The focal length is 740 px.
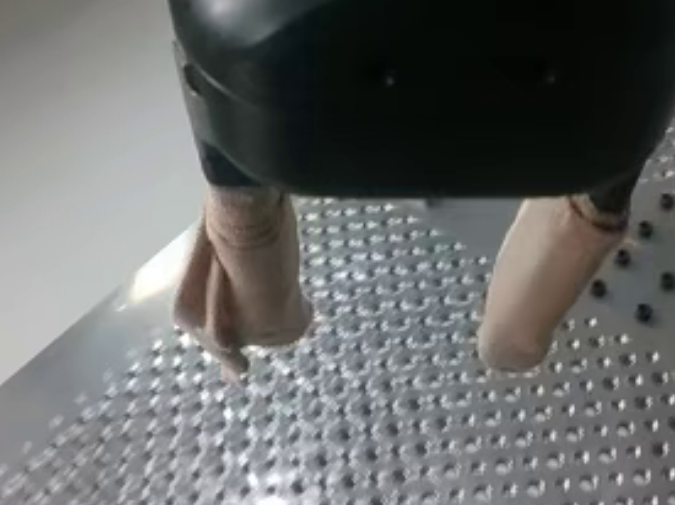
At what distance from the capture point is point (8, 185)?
0.597m

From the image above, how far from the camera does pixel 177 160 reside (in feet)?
1.955

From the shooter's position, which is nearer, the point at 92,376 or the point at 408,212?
the point at 92,376

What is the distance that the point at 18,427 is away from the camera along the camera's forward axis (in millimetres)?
454

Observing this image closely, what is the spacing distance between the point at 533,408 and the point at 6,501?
30.5 centimetres

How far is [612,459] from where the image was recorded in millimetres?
404

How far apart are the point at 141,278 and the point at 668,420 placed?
0.344m

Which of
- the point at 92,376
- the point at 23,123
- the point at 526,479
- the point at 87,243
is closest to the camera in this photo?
the point at 526,479

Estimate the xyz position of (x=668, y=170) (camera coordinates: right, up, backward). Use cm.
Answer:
(23.6, 5.8, -52.8)

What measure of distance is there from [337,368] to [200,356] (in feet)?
0.288

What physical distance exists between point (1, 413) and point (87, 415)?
5.5 cm

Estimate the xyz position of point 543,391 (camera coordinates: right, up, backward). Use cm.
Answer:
(12.1, -8.1, -43.3)

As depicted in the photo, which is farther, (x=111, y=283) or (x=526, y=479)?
(x=111, y=283)

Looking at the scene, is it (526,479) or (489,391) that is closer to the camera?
(526,479)

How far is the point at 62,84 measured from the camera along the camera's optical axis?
26.42 inches

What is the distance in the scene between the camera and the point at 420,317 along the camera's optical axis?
0.474m

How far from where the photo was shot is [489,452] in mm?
414

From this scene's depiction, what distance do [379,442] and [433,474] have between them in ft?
0.117

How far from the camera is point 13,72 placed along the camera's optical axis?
27.08 inches

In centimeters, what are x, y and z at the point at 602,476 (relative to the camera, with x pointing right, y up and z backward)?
(14.3, -12.1, -39.8)

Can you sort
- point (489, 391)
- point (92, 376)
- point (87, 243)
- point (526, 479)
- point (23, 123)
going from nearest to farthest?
point (526, 479) → point (489, 391) → point (92, 376) → point (87, 243) → point (23, 123)

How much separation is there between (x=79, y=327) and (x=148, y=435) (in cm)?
9.8

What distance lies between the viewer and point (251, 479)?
1.372 ft
